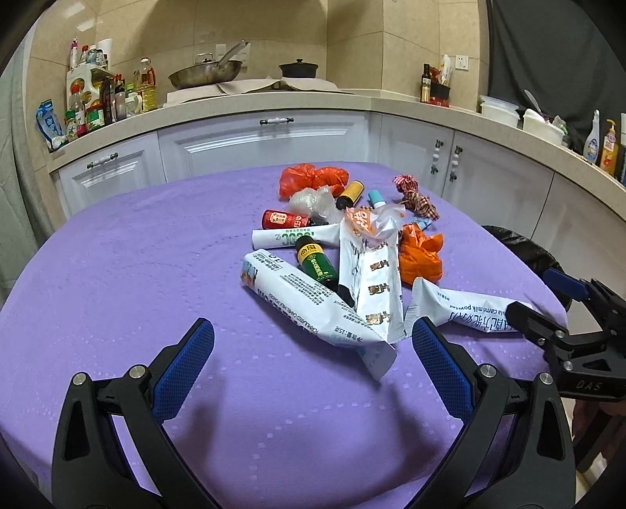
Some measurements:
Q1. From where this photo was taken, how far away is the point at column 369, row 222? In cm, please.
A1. approx. 24.5 centimeters

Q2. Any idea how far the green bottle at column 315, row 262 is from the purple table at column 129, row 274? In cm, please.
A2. approx. 19.9 centimeters

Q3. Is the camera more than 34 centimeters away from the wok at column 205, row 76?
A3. yes

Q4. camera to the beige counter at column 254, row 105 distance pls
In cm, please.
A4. approx. 65.4 centimeters

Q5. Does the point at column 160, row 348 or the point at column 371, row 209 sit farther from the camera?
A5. the point at column 371, row 209

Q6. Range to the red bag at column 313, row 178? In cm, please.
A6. approx. 32.3 centimeters

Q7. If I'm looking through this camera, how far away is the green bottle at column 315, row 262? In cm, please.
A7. approx. 19.5 centimeters

